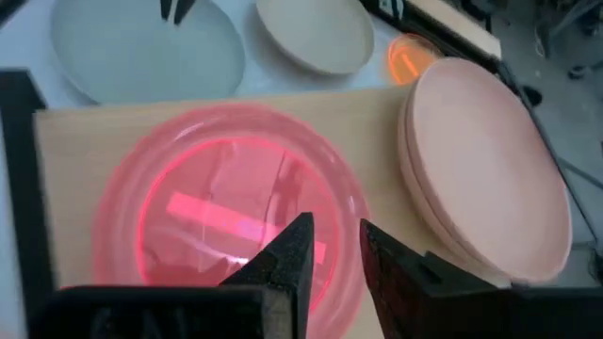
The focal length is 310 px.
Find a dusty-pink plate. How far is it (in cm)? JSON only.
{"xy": [493, 186], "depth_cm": 28.3}
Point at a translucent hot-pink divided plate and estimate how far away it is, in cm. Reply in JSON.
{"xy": [233, 169], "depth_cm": 18.7}
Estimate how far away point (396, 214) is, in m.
0.227
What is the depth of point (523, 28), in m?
2.812
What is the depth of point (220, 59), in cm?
38.3
